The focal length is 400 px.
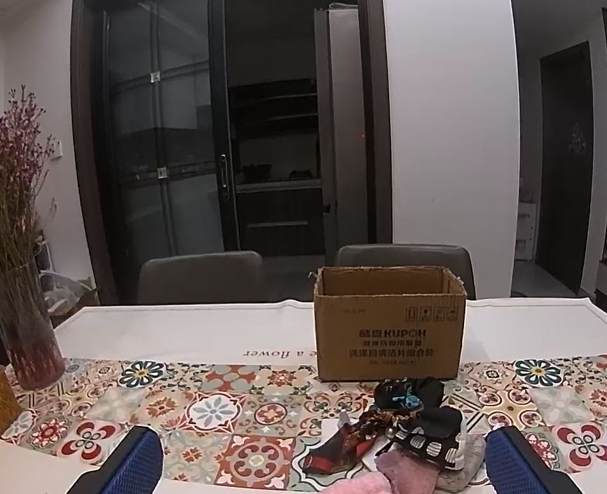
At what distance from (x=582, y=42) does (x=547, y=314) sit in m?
2.855

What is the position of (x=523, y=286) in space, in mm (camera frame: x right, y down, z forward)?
(1848, 272, 2948)

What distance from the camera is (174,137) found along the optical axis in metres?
1.840

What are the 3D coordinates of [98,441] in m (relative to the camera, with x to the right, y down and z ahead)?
(-0.317, 0.276, 0.484)

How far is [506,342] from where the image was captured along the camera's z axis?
2.256 feet

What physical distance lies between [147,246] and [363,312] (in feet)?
5.640

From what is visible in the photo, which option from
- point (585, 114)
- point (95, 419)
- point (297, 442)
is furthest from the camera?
point (585, 114)

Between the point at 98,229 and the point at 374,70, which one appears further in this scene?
the point at 98,229

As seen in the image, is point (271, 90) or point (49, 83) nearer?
point (49, 83)

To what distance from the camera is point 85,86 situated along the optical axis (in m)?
1.746

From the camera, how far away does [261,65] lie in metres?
3.552

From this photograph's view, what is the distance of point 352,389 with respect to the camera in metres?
0.589

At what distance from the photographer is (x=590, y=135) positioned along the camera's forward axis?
95.32 inches

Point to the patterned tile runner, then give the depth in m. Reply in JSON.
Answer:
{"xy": [213, 414], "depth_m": 0.547}

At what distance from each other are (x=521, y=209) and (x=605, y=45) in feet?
6.250

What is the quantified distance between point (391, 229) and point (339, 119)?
598 millimetres

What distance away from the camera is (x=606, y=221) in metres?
2.255

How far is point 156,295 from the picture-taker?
3.405 ft
